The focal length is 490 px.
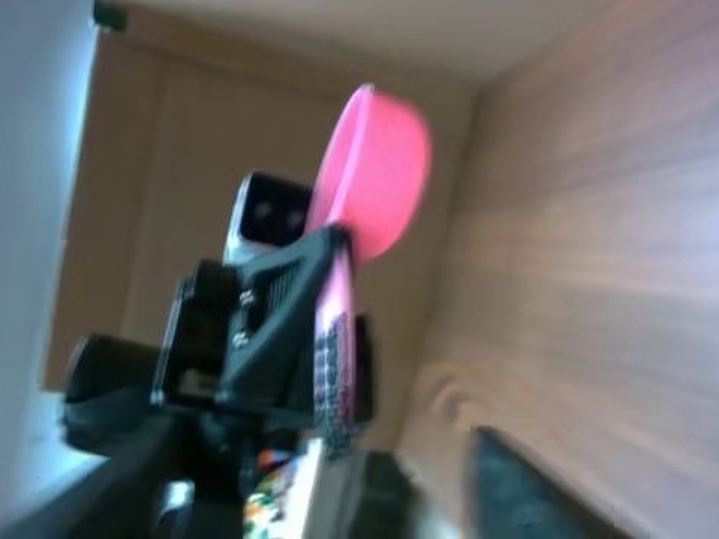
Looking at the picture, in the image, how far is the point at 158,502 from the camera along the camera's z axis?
81 millimetres

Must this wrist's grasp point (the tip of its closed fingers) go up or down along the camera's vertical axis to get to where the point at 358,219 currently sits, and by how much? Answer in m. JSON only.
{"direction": "up", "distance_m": 0.053}

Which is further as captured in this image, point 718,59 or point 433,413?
point 433,413

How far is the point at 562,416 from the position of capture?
0.60 m

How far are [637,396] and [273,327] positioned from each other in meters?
0.47

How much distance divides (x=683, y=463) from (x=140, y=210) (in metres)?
0.88

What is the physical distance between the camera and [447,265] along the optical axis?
0.99 metres

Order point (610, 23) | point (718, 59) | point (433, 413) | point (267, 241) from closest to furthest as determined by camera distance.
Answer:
point (267, 241), point (718, 59), point (610, 23), point (433, 413)

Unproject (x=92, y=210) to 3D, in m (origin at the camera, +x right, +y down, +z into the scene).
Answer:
(-0.505, -0.112, 0.876)

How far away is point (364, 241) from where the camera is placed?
0.589ft

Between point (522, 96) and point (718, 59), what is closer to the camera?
point (718, 59)

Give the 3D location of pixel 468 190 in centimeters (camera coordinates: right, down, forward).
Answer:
(20.9, -15.4, 96.9)

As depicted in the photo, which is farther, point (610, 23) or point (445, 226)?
point (445, 226)

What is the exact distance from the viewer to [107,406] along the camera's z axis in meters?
0.25

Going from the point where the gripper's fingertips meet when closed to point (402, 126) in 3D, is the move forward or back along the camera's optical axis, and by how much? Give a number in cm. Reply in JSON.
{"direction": "forward", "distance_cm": 8.9}

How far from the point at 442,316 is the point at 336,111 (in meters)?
0.45

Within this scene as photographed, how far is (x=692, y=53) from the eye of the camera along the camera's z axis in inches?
21.01

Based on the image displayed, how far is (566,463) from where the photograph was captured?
583 mm

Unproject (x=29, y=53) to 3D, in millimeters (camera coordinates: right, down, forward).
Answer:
(-1401, -919, 1934)

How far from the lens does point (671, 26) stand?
1.862ft

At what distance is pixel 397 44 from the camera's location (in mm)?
901

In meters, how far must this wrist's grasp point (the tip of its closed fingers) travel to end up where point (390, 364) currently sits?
0.97

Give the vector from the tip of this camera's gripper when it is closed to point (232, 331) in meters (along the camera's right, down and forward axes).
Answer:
(-0.046, -0.008, 0.107)

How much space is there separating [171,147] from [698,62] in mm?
798

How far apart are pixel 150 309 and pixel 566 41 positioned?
0.85 metres

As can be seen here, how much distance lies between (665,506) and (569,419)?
14.2cm

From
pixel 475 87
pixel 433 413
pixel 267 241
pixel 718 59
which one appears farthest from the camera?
pixel 475 87
